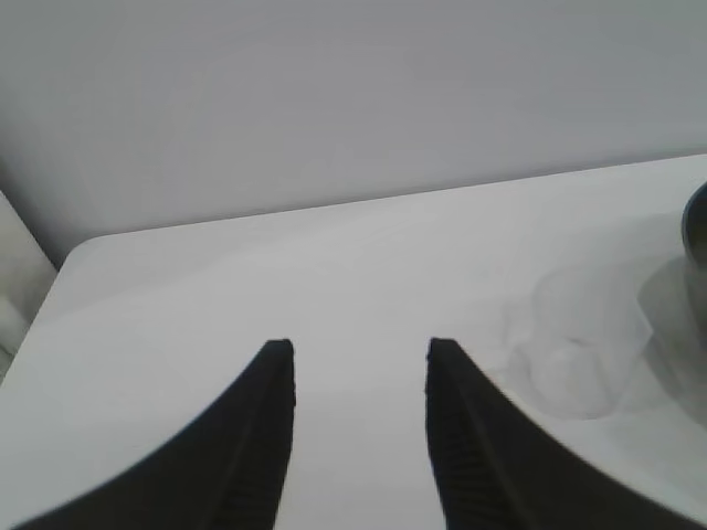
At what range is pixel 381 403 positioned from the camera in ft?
1.26

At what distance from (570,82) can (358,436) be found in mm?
372

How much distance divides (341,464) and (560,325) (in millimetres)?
190

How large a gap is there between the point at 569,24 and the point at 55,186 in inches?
19.16

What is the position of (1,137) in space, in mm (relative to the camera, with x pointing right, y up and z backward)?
(-315, 99, -505)

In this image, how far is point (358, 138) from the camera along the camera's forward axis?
0.54 m

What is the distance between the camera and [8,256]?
521 millimetres

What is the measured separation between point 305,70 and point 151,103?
0.14 m

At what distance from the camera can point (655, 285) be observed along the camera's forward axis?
1.455ft

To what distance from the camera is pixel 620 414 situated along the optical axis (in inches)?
14.21

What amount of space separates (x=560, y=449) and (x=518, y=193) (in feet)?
1.64

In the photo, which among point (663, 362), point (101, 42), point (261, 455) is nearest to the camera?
point (261, 455)

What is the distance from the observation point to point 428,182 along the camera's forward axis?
58.4cm

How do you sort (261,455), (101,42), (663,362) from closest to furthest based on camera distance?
(261,455) < (663,362) < (101,42)

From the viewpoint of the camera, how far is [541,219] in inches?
20.52

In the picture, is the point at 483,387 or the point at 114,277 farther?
the point at 114,277

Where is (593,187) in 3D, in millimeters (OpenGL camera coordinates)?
(225, 61, -553)

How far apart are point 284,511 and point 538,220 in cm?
33.1

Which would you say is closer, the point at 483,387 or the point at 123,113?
the point at 483,387

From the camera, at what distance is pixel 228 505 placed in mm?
66

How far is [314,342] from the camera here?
0.43 metres

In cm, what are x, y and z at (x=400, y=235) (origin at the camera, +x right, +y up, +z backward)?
(3.7, 1.3, -52.1)
